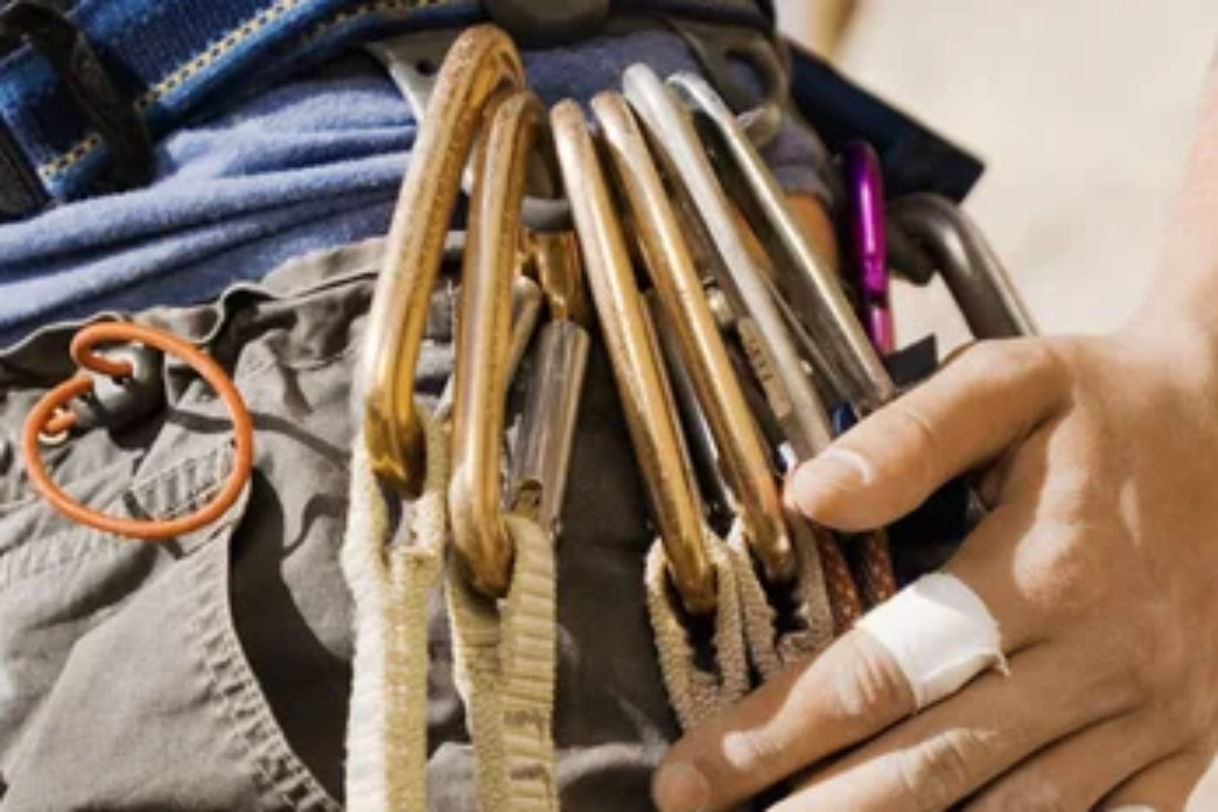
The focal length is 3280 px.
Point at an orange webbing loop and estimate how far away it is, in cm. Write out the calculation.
Location: (106, 365)
Opposite edges: (54, 386), (243, 484)
Span in the image = sqrt((243 - 54)^2 + (484 - 386)^2) = 213 px
True span ≈ 4.1 cm
Distance from the camera = focal length * true span / span in the image = 3280 * 4.1 / 213 = 63.1 cm
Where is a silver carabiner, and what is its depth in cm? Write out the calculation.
Location: (792, 253)
Opposite edges: (691, 75), (880, 407)
Span in the image = sqrt((880 - 691)^2 + (407 - 75)^2) = 382 px
True span ≈ 7.4 cm
Distance from the camera = focal length * true span / span in the image = 3280 * 7.4 / 382 = 63.5 cm
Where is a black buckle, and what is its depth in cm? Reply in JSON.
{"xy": [71, 75], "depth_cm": 63.0}
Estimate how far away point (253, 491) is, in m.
0.614
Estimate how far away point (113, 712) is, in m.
0.611
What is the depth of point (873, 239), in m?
0.722
